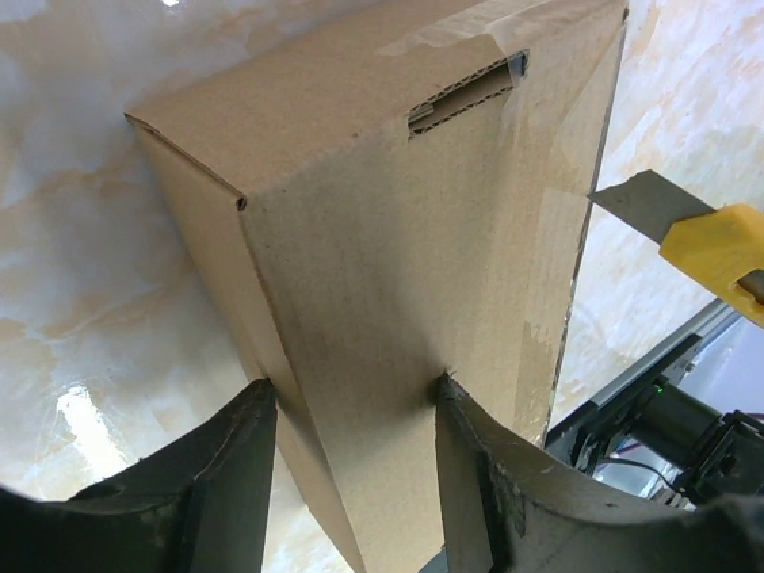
The z-distance from the camera to the box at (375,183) is 9 centimetres.
